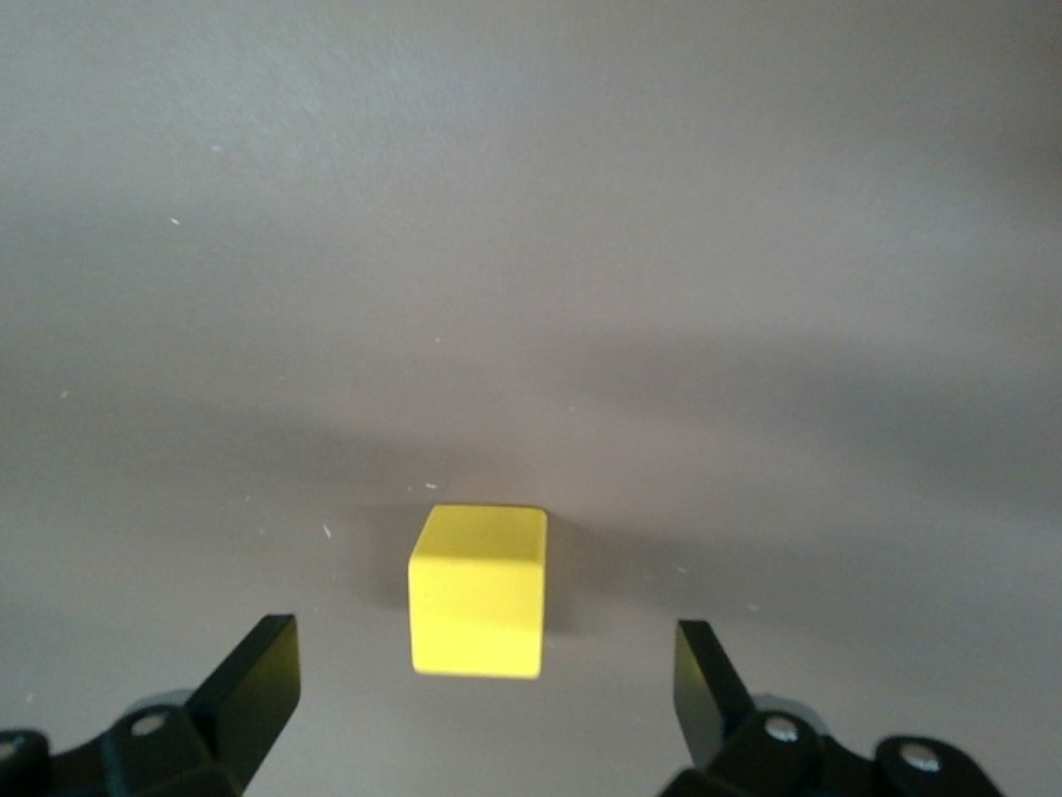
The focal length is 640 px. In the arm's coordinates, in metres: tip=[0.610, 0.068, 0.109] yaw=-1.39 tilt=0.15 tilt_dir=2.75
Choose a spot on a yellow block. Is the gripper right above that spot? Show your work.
Yellow block: pixel (477, 563)
Spot straight below the gripper: (528, 479)
Gap right in the image: about -0.015 m
Gap up in the image: about -0.016 m
Image right, in the arm's axes = (cos(yaw), sin(yaw)) = (cos(-1.39), sin(-1.39)) = (0.180, -0.984)
Image up, in the arm's axes = (-sin(yaw), cos(yaw)) = (0.984, 0.180)
Move = gap right * image right + gap up * image up = -0.015 * (0.180, -0.984) + (-0.016) * (0.984, 0.180) = (-0.018, 0.012) m
Goal = tip + move = (0.610, 0.068) + (-0.018, 0.012) = (0.592, 0.080) m
Length of the move = sqrt((-0.018)^2 + 0.012^2) = 0.022 m
Lined up (within 0.02 m)? 0.022 >= 0.02, so no
